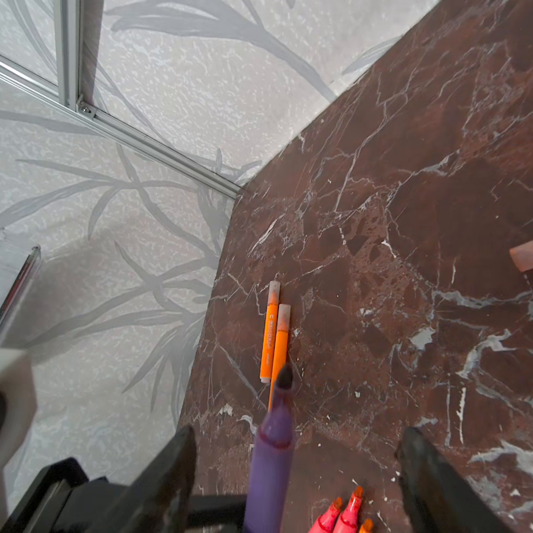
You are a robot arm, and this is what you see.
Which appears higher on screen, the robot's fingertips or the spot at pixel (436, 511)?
the robot's fingertips
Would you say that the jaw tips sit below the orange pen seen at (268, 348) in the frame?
yes
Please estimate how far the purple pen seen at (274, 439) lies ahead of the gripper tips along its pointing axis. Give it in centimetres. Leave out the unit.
0.5
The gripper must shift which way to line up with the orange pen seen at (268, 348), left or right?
left
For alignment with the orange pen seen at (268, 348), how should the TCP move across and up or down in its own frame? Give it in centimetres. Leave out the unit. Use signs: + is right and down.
[-3.1, 18.0]
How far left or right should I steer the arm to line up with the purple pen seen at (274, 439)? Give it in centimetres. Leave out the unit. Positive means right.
-0.6
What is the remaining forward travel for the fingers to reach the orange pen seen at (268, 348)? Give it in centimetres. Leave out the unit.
24.9
